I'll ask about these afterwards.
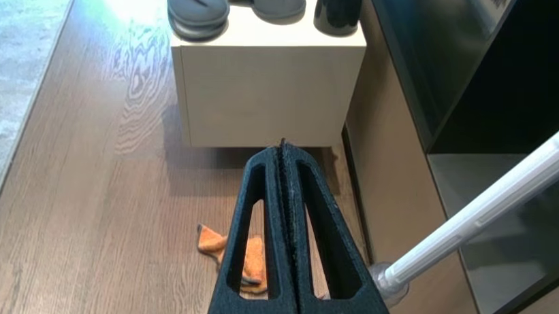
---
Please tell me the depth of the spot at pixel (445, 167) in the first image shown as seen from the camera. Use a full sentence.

The estimated depth of the spot at pixel (445, 167) in the first image shown from the camera is 0.708 m.

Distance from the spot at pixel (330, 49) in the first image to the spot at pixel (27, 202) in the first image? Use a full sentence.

distance from the spot at pixel (27, 202) in the first image to the spot at pixel (330, 49) in the first image is roughly 0.801 m

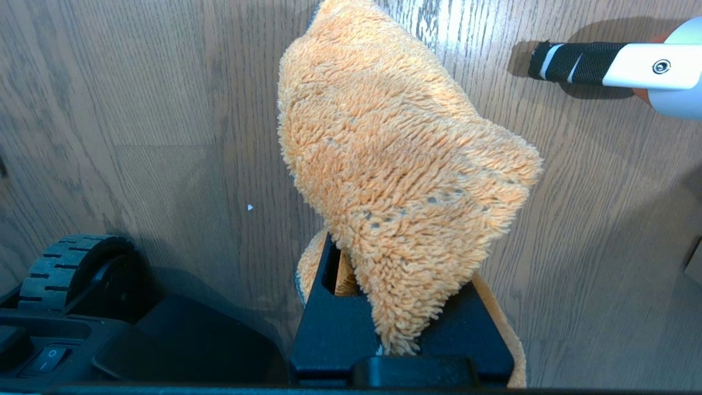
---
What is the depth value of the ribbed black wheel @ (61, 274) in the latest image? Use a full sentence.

The estimated depth of the ribbed black wheel @ (61, 274) in the latest image from the camera is 0.371 m.

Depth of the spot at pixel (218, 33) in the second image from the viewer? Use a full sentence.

From the lens, the spot at pixel (218, 33) in the second image is about 0.370 m away.

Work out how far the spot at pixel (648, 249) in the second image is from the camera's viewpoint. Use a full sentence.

The spot at pixel (648, 249) in the second image lies at roughly 0.464 m from the camera.

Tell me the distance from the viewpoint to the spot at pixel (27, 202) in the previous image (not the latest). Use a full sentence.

The depth of the spot at pixel (27, 202) in the previous image (not the latest) is 1.026 m.

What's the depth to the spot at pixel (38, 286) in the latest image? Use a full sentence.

The distance between the lens and the spot at pixel (38, 286) in the latest image is 0.362 m.

